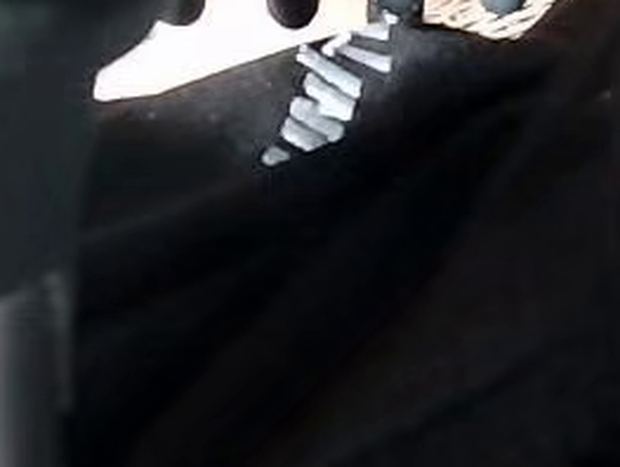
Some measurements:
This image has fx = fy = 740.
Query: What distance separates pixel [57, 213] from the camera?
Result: ~8.7 centimetres
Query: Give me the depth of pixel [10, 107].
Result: ~7.5 centimetres
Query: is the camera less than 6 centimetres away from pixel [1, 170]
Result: No
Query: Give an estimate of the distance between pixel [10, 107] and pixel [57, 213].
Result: ~1.6 centimetres
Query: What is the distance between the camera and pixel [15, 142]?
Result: ~7.8 centimetres
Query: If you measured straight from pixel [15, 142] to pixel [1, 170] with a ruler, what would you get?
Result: ~0.4 centimetres
